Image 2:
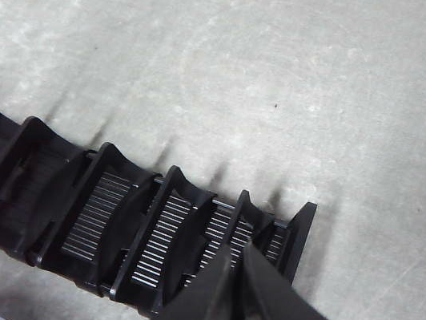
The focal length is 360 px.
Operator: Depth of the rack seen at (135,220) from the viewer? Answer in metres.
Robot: 0.335
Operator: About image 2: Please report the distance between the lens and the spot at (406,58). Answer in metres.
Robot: 0.390
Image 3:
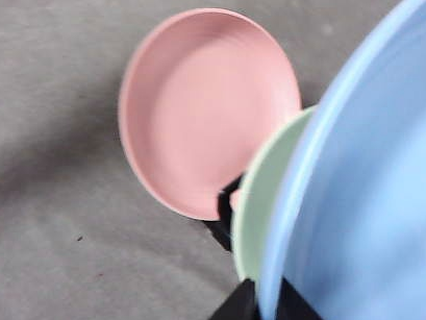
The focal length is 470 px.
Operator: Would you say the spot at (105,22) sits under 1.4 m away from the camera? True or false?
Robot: true
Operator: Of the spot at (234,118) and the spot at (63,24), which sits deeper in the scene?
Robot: spot at (63,24)
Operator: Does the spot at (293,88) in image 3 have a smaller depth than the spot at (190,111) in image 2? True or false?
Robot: false
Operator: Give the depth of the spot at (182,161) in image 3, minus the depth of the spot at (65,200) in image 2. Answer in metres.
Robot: 0.133
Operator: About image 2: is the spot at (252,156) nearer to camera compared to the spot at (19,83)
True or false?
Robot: true
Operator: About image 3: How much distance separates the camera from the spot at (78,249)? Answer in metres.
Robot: 0.471
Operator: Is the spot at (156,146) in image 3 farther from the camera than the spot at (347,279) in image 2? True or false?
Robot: true
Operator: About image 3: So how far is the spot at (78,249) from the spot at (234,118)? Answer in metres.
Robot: 0.201
